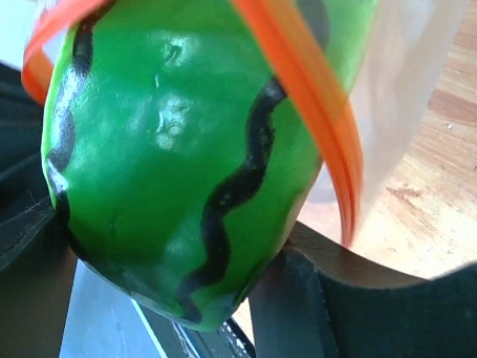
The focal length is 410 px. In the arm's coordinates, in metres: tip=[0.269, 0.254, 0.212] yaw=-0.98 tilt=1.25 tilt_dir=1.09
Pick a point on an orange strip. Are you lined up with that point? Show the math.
Orange strip: pixel (288, 59)
Spot straight below the gripper: (420, 192)
Gap right in the image ≈ 0.080 m, ignoring height (the point only appears left of the landing spot because of the viewpoint)
Gap up in the image ≈ 0.026 m
Image right, in the arm's axes = (cos(yaw), sin(yaw)) = (cos(-0.98), sin(-0.98)) = (0.557, -0.830)
Image up, in the arm's axes = (-sin(yaw), cos(yaw)) = (0.830, 0.557)
Move = gap right × image right + gap up × image up = 0.080 × (0.557, -0.830) + 0.026 × (0.830, 0.557) = (0.066, -0.052) m
Target = tip + move = (0.269, 0.254) + (0.066, -0.052) = (0.335, 0.202) m
Distance to move = √(0.066² + (-0.052)²) = 0.084 m
Lined up (within 0.02 m)? 0.084 ≥ 0.02, so no
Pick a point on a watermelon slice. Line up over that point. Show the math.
Watermelon slice: pixel (182, 132)
Spot straight below the gripper: (420, 192)
Gap right in the image ≈ 0.063 m, ignoring height (the point only appears left of the landing spot because of the viewpoint)
Gap up in the image ≈ 0.013 m
Image right, in the arm's axes = (cos(yaw), sin(yaw)) = (cos(-0.98), sin(-0.98)) = (0.557, -0.830)
Image up, in the arm's axes = (-sin(yaw), cos(yaw)) = (0.830, 0.557)
Move = gap right × image right + gap up × image up = 0.063 × (0.557, -0.830) + 0.013 × (0.830, 0.557) = (0.046, -0.045) m
Target = tip + move = (0.269, 0.254) + (0.046, -0.045) = (0.315, 0.209) m
Distance to move = √(0.046² + (-0.045)²) = 0.064 m
Lined up before the move (within 0.02 m)? 0.064 ≥ 0.02, so no
